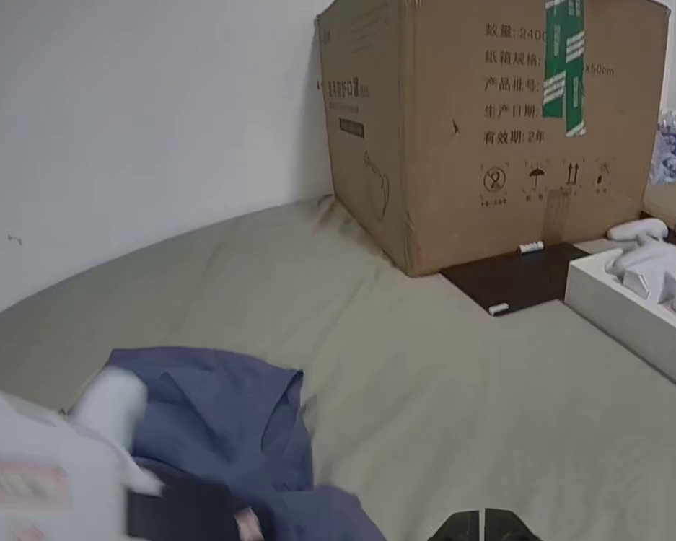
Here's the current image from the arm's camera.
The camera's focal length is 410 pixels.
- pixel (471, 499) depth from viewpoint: 27.9 cm
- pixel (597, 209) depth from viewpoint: 66.6 cm
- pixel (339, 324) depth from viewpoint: 55.1 cm
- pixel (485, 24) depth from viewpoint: 49.6 cm
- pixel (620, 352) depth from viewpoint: 39.1 cm
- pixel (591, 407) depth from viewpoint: 33.1 cm
